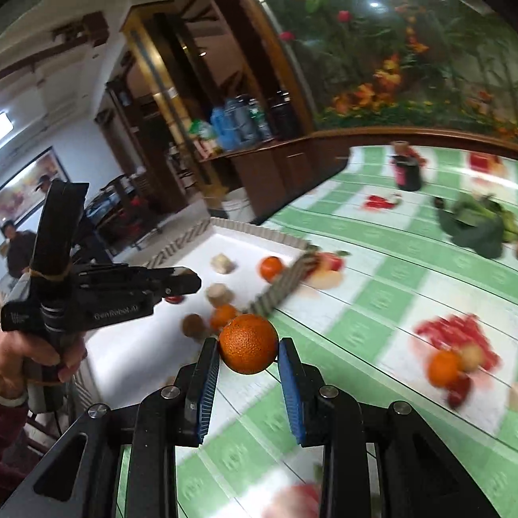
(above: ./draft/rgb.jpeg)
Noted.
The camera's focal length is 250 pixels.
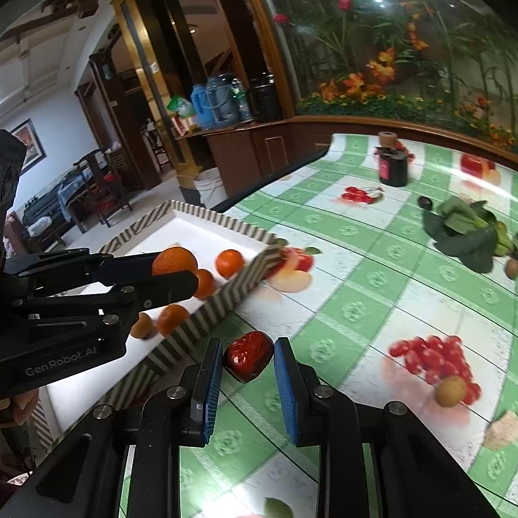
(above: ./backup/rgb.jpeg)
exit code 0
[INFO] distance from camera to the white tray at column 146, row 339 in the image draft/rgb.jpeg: 304 millimetres
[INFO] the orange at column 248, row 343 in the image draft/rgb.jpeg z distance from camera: 112 millimetres
